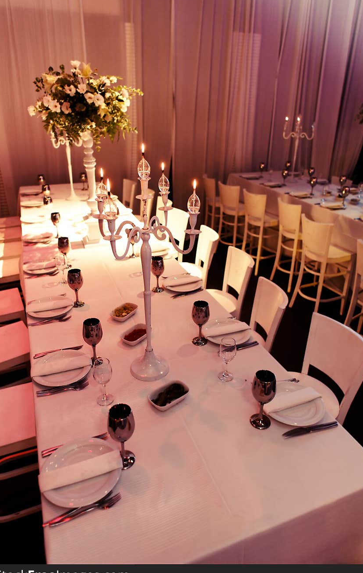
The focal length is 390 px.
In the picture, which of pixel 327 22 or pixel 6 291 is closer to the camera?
pixel 6 291

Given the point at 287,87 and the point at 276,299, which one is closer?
the point at 276,299

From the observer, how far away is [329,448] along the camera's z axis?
1.19 m

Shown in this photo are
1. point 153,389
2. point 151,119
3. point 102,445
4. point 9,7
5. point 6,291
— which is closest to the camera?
point 102,445

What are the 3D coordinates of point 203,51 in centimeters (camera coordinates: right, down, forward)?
(27, -292, 489)

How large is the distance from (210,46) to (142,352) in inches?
183

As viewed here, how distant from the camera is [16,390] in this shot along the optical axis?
183 cm

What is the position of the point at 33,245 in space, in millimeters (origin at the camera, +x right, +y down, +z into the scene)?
(-1055, -292, 2789)

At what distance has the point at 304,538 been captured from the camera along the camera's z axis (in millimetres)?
1044

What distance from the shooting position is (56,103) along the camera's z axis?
2.74 metres

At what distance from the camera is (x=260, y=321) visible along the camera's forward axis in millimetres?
2159

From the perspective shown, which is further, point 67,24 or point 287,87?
point 287,87

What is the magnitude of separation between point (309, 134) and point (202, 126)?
1.91 meters

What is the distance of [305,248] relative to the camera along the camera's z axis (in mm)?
3604

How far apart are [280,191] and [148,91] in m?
2.03

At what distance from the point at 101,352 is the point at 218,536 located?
88 cm

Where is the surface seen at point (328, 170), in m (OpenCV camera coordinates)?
(2.40, -1.90, 6.42)

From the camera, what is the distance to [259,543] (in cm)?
97

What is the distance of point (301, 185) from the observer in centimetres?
489

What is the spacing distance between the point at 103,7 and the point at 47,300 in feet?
12.7

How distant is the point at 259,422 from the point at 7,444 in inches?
39.6

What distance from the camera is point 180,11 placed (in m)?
4.63

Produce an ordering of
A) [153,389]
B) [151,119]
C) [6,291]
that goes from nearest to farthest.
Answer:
[153,389]
[6,291]
[151,119]
